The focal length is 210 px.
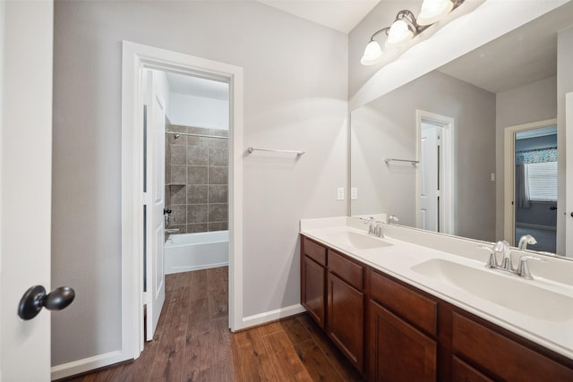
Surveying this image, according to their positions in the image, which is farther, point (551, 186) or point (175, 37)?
point (175, 37)

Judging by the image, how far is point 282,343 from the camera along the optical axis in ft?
5.26

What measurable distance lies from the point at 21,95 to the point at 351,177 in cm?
205

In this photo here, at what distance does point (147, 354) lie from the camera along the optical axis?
148cm

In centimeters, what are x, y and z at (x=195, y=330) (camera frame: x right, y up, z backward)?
(-74, -113, -173)

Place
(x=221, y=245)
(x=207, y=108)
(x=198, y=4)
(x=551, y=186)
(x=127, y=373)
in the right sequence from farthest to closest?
(x=207, y=108) > (x=221, y=245) > (x=198, y=4) > (x=127, y=373) > (x=551, y=186)

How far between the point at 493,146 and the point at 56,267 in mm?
2586

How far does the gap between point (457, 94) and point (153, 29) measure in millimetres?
2041

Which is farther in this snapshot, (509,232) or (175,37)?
(175,37)

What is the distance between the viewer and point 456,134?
52.6 inches

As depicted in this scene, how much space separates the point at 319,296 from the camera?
1.66 meters

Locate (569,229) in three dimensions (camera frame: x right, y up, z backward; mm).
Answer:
(1210, -164, -910)

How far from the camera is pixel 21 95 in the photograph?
0.47 metres

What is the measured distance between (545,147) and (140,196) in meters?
2.24

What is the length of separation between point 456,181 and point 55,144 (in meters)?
2.45

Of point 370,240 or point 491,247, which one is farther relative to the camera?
point 370,240

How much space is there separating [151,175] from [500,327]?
6.52 ft

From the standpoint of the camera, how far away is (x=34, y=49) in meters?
0.50

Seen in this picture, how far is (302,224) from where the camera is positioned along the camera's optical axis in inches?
76.1

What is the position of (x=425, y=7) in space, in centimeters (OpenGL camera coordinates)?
(85, 112, -130)

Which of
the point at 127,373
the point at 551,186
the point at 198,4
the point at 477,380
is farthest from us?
the point at 198,4

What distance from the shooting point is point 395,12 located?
63.4 inches

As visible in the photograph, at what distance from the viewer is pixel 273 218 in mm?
1838
